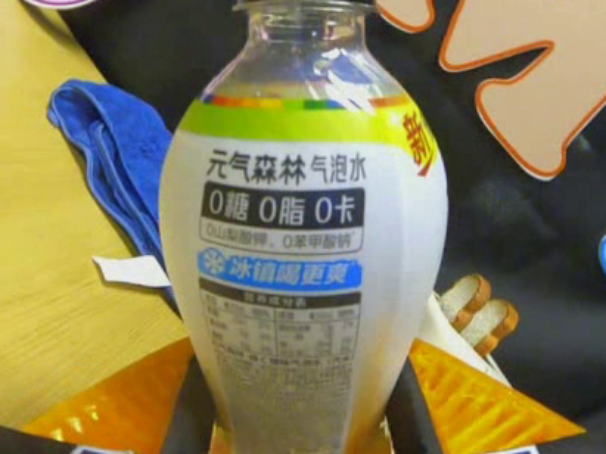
depth of pixel (72, 370) (inches) = 10.2
pixel (391, 214) camera range (inches) = 3.2
depth of pixel (490, 441) (inches) = 3.4
